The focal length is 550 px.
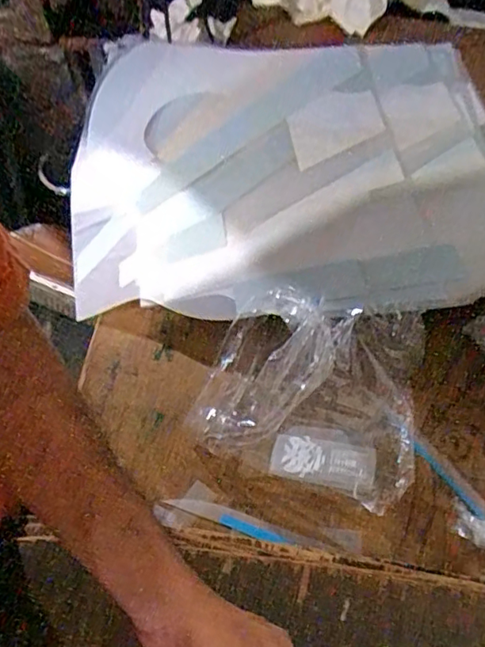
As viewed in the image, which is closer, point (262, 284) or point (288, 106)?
point (262, 284)

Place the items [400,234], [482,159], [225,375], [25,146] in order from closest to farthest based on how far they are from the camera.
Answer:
[225,375], [400,234], [482,159], [25,146]

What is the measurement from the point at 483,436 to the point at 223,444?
27.3 centimetres

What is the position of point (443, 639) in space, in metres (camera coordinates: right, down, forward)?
(0.167, 0.261, 0.402)

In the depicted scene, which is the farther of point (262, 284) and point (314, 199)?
point (314, 199)

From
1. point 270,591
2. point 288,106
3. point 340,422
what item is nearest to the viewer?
point 270,591

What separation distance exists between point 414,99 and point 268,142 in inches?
8.91

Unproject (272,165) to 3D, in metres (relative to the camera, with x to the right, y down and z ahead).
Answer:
(0.041, -0.197, 0.782)

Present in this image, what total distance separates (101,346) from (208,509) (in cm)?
24.8

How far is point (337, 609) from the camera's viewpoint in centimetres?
42.3

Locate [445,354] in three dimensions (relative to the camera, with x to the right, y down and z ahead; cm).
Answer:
(22.8, 3.8, 61.0)

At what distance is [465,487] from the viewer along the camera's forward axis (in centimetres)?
52.6

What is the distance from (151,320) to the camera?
0.670 meters

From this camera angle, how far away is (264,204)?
735 millimetres

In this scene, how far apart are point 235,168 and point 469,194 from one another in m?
0.303

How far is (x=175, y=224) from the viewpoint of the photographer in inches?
28.84

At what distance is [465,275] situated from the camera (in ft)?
2.119

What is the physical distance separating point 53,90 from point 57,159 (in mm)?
181

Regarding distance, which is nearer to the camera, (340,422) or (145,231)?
(340,422)

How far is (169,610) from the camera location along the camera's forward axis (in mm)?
306

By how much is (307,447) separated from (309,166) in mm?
396

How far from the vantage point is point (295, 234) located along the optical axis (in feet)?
2.320

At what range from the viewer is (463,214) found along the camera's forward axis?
0.715 m
